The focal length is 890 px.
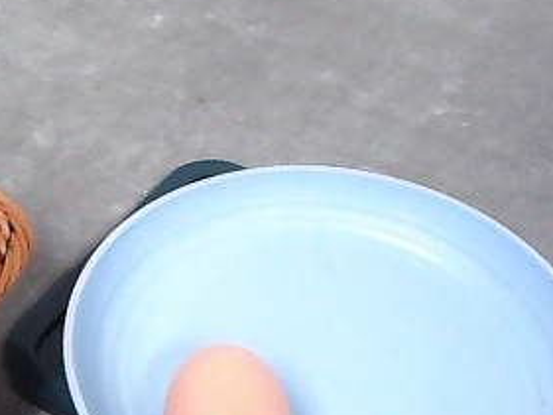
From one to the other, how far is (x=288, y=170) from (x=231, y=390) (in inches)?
5.44

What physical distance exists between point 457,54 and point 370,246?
0.20 m

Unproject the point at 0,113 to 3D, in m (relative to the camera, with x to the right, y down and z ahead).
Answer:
(-0.146, -0.050, 0.468)

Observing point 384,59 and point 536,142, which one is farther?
point 384,59

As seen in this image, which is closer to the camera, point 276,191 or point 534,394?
point 534,394

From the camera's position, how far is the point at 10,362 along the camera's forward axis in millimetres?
340

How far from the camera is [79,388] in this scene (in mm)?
300

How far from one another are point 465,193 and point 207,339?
6.46 inches

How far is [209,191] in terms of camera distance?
388 mm

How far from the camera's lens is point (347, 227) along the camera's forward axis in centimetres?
39.8

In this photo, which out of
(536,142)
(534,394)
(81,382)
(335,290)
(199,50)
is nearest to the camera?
(81,382)

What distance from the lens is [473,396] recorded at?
34.0 centimetres

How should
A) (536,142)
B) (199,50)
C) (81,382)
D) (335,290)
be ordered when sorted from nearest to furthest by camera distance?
(81,382) < (335,290) < (536,142) < (199,50)

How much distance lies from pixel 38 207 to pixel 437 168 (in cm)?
20.0

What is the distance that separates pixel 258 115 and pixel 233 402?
0.754ft

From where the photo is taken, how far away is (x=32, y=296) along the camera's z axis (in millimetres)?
373

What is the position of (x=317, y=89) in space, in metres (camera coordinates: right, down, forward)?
(0.022, -0.065, 0.507)

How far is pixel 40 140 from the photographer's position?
454 millimetres

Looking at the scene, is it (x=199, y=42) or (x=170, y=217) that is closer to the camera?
(x=170, y=217)

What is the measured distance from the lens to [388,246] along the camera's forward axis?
394 millimetres

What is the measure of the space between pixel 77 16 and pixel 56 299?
0.790 feet

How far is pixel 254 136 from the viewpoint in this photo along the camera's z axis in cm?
46.9

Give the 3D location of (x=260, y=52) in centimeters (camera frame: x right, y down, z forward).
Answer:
(-1.0, -9.0, 53.1)
